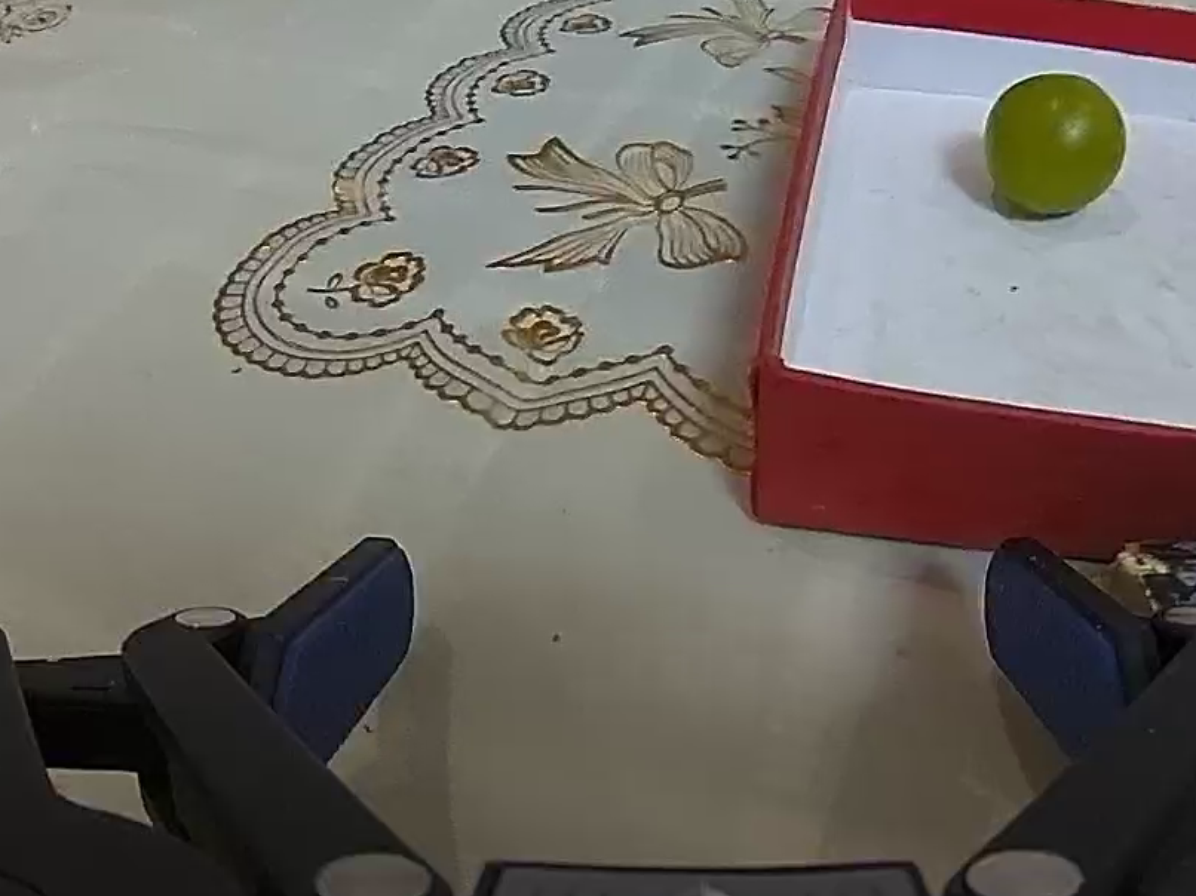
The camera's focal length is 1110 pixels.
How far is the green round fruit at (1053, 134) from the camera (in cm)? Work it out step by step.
Real size ≈ 3.3 cm
Edges: (1045, 75), (1065, 213)
Size in the image = √((1065 − 1045)² + (213 − 75)²) = 139 px
Depth = focal length × real size ÷ size in the image = 1110 × 3.3 ÷ 139 = 26.4 cm
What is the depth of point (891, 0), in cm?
31.5
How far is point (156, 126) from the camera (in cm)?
31.3
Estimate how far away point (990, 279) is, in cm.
24.3
